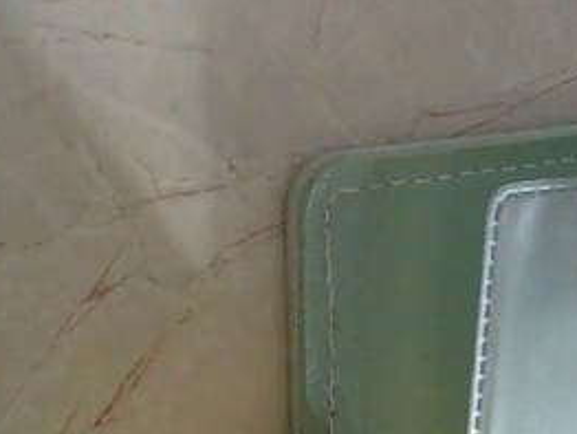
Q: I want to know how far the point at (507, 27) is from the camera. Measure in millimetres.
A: Roughly 96 mm from the viewpoint.
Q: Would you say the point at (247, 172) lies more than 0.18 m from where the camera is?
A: No
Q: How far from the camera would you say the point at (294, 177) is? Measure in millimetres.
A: Approximately 86 mm.
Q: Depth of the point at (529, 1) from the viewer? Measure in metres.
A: Depth: 0.097 m.
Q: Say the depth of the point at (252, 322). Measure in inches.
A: The camera is 3.5 in from the point at (252, 322).
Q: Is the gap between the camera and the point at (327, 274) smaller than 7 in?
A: Yes
